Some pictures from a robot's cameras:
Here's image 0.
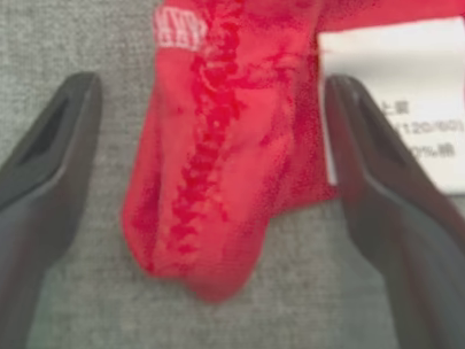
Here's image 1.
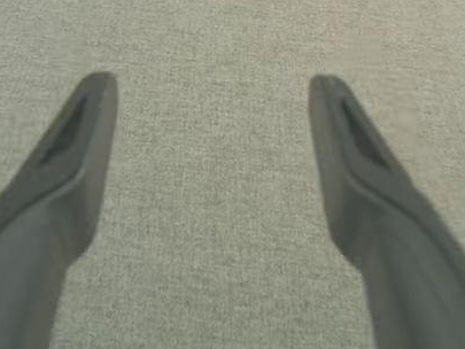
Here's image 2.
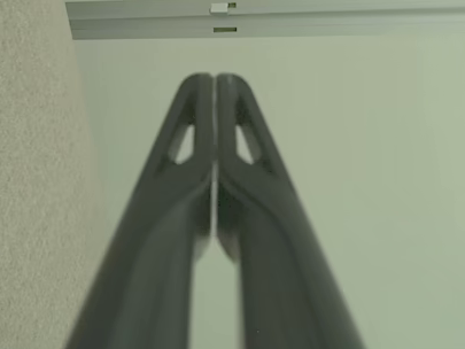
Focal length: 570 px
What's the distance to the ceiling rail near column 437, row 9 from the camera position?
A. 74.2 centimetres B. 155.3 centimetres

A

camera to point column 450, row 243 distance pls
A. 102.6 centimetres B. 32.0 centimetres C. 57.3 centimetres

A

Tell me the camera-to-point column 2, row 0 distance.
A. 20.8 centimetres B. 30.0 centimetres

B

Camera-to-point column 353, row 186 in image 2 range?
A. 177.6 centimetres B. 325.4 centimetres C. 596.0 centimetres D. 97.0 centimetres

D

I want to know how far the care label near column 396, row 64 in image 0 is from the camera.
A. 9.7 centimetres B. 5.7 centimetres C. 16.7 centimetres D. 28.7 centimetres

A

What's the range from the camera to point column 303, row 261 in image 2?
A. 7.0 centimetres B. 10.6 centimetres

A

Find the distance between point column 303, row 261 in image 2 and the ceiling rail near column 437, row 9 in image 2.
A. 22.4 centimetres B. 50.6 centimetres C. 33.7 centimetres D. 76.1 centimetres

D

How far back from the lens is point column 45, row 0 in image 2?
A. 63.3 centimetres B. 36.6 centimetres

B

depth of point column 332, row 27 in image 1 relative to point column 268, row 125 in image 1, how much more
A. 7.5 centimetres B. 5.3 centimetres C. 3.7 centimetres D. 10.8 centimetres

B

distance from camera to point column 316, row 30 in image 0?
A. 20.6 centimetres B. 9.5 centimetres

B

